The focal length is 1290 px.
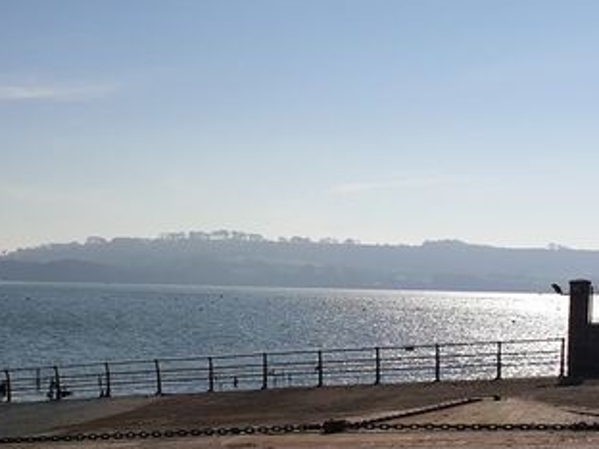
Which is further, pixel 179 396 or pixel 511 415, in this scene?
pixel 179 396

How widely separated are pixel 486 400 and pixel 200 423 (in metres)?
6.30

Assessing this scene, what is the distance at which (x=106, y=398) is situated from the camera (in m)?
38.4

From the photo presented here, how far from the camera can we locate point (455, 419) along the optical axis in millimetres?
23690

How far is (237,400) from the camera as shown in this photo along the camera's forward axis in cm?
3244

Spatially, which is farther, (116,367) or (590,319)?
(116,367)

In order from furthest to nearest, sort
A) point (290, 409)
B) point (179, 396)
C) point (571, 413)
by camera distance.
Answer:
point (179, 396), point (290, 409), point (571, 413)

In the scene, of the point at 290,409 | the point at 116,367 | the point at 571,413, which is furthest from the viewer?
the point at 116,367

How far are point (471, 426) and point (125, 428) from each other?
9413 millimetres

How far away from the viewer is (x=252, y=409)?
30.1 meters

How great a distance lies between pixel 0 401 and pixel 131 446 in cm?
2203

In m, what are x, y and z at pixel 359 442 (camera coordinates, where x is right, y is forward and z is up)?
(1.00, 21.55, -3.63)

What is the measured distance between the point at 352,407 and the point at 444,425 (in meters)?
5.85

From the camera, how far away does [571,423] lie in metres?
21.8

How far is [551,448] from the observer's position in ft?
63.9

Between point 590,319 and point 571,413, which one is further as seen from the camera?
point 590,319

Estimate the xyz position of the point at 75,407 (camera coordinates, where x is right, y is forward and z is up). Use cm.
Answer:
(-638, 3633, -523)

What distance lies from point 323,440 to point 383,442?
145 cm

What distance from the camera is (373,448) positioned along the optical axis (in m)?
20.7

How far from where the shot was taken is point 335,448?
2111cm

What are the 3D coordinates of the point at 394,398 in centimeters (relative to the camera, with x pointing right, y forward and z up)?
(215, 2948, -395)

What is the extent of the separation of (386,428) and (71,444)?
6.87 metres

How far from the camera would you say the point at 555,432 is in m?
21.2
